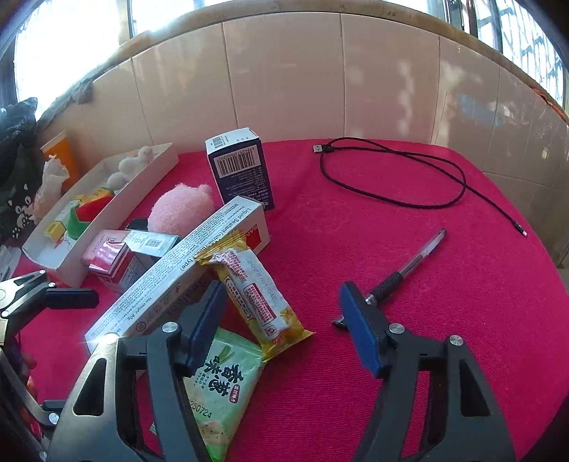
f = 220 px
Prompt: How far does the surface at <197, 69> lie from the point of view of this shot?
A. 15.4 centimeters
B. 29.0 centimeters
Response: B.

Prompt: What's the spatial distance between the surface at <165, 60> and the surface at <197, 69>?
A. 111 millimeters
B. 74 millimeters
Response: B.

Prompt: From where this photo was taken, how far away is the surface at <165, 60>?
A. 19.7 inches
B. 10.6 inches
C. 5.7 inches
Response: B.

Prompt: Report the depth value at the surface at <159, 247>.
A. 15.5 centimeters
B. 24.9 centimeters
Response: A.

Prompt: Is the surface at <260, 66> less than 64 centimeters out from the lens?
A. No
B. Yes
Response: B.

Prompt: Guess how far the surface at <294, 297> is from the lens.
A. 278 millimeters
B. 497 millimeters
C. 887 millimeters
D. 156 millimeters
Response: D.

